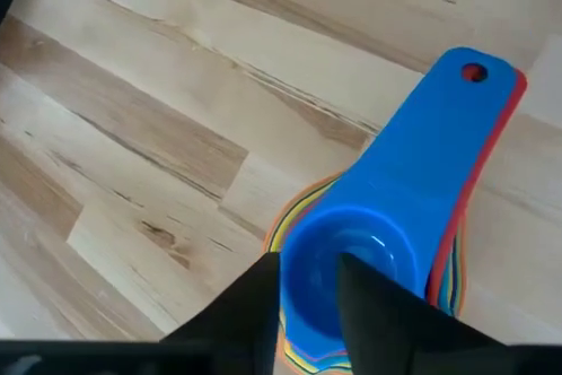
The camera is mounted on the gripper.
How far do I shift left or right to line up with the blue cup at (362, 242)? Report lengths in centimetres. 2.3cm right.
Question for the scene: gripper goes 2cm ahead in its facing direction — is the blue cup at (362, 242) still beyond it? Yes.
